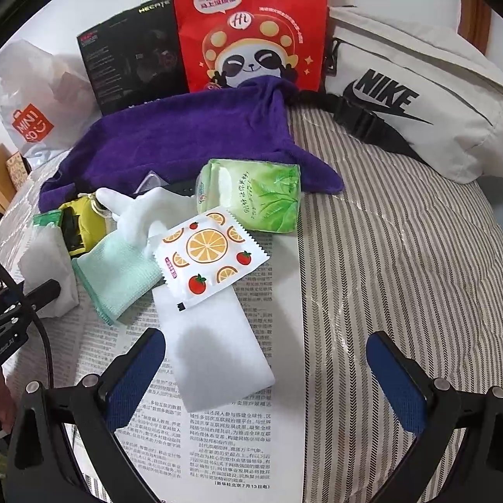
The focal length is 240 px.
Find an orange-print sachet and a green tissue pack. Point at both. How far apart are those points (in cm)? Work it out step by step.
Orange-print sachet: pixel (210, 251), depth: about 14.7 cm
Green tissue pack: pixel (260, 193), depth: about 16.9 cm
Difference in the image plane: about 5.4 cm
Depth difference = 16.9 - 14.7 = 2.2 cm
Distance = sqrt(difference in the image plane^2 + depth difference^2) = sqrt(5.4^2 + 2.2^2) = 5.8 cm
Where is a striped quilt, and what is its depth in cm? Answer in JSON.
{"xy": [415, 271], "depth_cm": 17.2}
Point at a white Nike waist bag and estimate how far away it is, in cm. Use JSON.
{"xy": [435, 96], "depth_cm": 17.2}
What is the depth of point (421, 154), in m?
0.244
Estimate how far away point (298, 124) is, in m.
0.292
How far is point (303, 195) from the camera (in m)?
0.214
